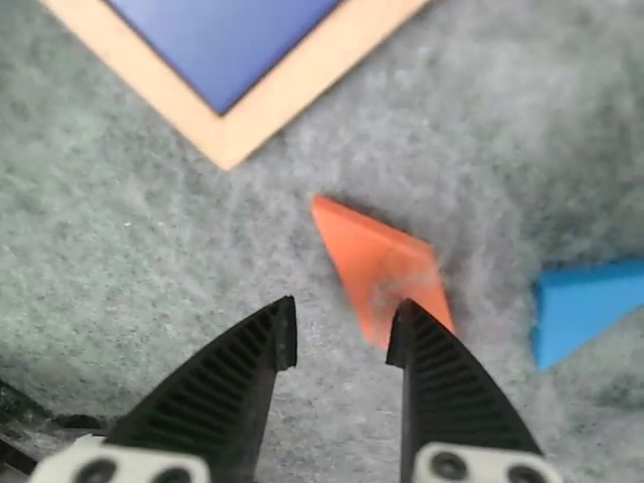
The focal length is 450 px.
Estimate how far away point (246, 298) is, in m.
0.143
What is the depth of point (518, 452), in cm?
7.7
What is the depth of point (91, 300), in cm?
14.9
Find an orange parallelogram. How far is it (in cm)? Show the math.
Location: (385, 267)
Endpoints: (342, 282), (428, 244)
Size in the image = sqrt((428 - 342)^2 + (282 - 244)^2) = 94 px
Real size: about 2.5 cm
Distance = focal length * real size / size in the image = 450 * 2.5 / 94 = 12.0 cm
